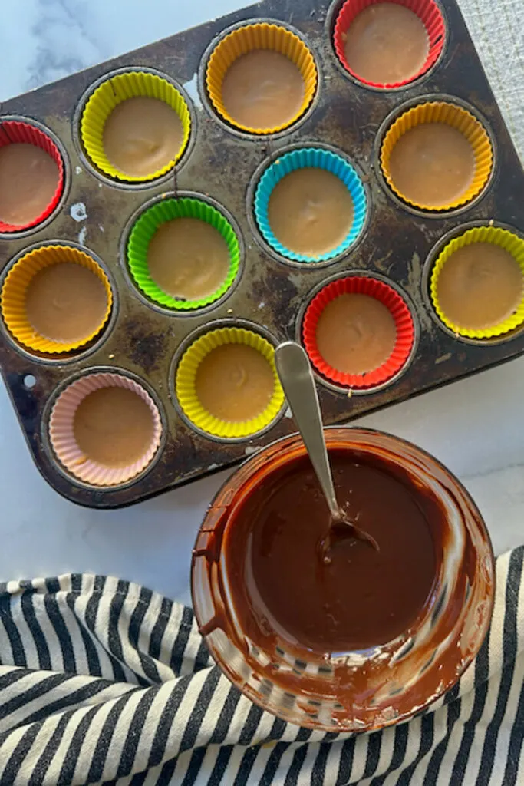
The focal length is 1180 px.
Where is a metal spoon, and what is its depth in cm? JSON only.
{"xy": [314, 435], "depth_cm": 61.6}
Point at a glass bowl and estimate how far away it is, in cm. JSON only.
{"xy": [366, 670], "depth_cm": 67.5}
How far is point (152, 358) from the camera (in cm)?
74.7
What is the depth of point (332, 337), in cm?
76.5
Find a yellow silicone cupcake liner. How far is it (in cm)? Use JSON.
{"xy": [456, 123], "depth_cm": 76.5}
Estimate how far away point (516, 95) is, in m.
0.786
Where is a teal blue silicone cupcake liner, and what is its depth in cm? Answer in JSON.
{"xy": [314, 163], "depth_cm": 76.6}
